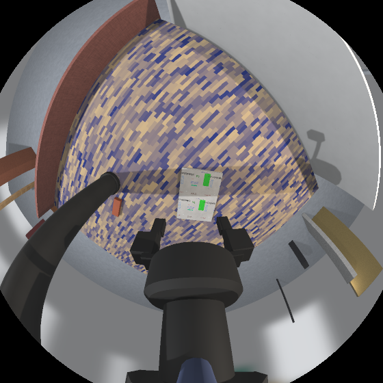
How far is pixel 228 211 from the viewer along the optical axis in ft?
1.631

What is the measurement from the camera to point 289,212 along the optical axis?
19.96 inches

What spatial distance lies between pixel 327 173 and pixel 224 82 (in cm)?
60.3

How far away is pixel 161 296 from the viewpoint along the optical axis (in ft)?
0.213

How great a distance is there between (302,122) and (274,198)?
13.31 inches

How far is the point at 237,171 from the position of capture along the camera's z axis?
16.96 inches

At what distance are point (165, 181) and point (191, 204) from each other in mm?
122

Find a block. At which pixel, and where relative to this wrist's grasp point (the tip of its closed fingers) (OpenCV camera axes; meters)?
(116, 206), offset (-0.297, 0.023, 0.303)

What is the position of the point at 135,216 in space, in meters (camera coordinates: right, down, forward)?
(-0.232, 0.103, 0.511)

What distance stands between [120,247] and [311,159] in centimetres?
109.3

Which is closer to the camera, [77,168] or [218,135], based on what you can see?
[218,135]

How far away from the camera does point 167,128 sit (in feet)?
1.228

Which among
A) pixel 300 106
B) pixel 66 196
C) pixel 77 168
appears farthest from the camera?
pixel 66 196

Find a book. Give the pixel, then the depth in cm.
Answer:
(198,193), 45.4 cm

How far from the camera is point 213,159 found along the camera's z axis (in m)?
0.416

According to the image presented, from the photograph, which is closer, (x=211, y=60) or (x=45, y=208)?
(x=211, y=60)

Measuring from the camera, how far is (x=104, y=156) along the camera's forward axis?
405mm

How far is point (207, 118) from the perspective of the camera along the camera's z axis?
361 millimetres

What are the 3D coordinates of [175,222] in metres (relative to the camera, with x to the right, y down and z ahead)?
(-0.064, 0.121, 0.519)
